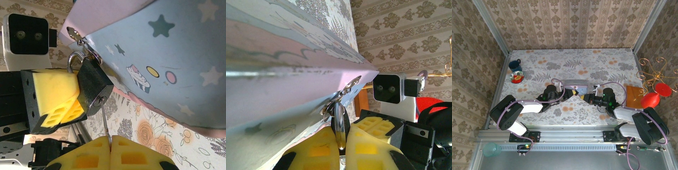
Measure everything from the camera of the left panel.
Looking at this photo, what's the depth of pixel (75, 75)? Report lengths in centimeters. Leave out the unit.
11.9
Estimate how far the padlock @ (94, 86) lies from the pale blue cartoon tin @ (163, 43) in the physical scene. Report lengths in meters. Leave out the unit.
0.065
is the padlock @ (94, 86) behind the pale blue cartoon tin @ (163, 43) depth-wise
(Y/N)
Y.
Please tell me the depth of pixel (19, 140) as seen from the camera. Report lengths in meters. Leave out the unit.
0.231
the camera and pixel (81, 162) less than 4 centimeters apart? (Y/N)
N.
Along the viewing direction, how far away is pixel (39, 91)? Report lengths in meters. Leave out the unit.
0.117
